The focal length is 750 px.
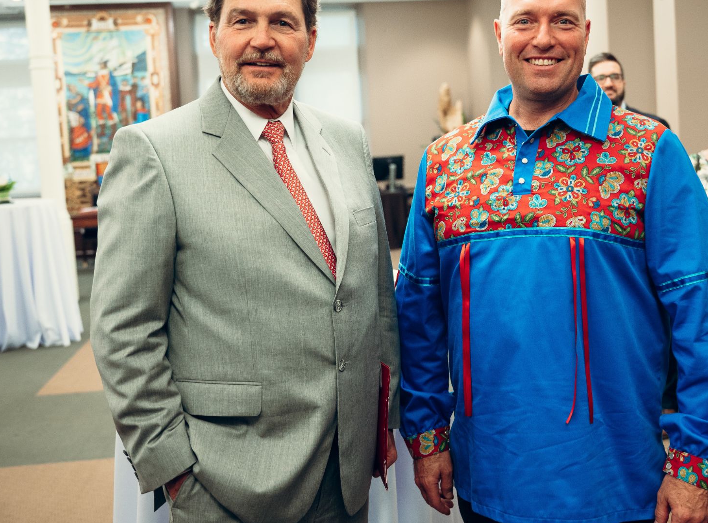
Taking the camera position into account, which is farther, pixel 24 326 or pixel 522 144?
pixel 24 326

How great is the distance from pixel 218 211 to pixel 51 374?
15.3ft

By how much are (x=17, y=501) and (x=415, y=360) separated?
2.66 m

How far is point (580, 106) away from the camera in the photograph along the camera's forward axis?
1.37 meters

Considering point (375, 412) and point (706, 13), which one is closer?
point (375, 412)

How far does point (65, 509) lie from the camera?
3.37 metres

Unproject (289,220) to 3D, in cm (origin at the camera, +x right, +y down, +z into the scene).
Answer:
(-12, -8, 138)

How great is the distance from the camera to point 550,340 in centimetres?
135

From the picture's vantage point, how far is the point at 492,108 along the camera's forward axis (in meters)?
1.46

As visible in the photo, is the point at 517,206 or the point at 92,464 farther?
the point at 92,464

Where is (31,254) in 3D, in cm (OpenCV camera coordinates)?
(-265, -6, 621)

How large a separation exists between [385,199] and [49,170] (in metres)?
4.79

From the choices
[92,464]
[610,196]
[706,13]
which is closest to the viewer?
[610,196]

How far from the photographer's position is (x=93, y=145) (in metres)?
11.6

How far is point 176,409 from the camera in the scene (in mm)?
1355

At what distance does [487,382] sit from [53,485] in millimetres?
2888

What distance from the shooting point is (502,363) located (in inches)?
54.5

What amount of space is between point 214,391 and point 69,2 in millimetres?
11238

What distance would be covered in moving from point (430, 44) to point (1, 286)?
334 inches

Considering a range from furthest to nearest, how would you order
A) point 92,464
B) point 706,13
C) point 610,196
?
point 706,13 > point 92,464 > point 610,196

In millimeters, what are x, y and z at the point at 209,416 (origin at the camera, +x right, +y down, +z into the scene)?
(-258, 276, 1365)

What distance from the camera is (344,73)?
1264cm

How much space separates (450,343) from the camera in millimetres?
1509
